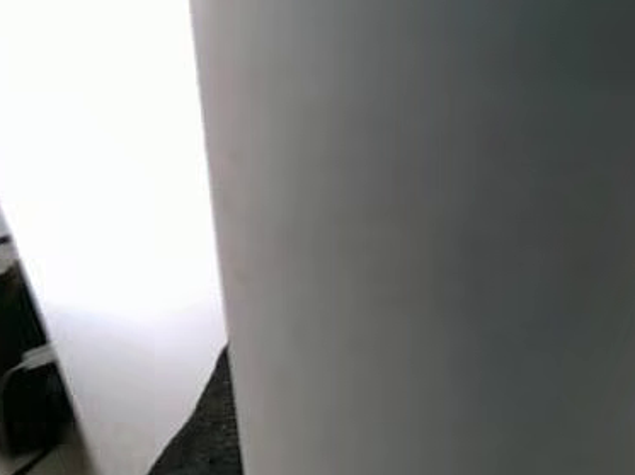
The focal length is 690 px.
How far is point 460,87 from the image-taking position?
0.040 metres

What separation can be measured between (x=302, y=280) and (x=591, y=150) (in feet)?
0.070

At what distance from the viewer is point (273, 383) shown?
0.054m

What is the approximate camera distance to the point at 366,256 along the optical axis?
0.045m

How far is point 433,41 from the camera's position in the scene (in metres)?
0.039

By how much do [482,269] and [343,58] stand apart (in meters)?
0.016

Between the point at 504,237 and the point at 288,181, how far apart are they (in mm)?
15

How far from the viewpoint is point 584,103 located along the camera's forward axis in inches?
1.53

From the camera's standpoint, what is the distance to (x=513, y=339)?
0.044 metres

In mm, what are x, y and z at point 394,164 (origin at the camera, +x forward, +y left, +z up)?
(42, -5, 4)

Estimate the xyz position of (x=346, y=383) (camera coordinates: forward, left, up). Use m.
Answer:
(0.050, -0.002, -0.011)

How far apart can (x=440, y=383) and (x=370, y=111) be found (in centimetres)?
1.9

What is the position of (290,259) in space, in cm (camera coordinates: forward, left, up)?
(4.9, 0.2, -0.2)

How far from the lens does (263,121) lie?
4.7 cm

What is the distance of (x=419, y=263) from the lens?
0.145 ft

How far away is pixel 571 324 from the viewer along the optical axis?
1.70 inches

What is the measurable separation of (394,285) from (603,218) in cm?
1.4
